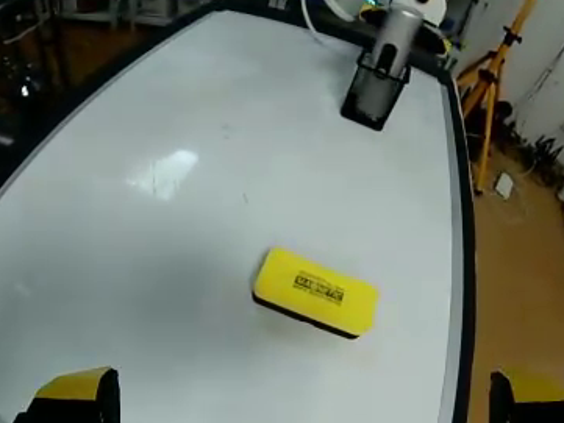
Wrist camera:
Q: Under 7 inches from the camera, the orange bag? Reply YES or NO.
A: can't see any orange bag
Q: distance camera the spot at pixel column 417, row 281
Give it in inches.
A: 13.2
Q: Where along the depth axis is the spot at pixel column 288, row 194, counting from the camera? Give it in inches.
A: 15.0
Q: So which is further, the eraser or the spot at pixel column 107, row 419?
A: eraser
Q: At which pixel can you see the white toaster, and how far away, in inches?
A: not found
